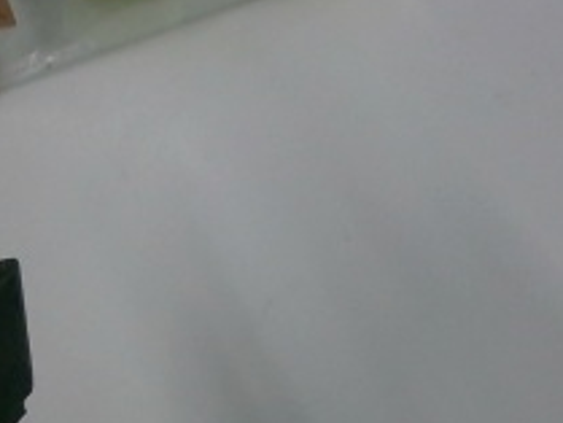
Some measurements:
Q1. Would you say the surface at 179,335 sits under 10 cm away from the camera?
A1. No.

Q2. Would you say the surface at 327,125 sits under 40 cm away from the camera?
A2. Yes.

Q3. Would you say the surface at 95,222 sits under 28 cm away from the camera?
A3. Yes.

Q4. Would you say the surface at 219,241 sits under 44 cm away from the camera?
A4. Yes.

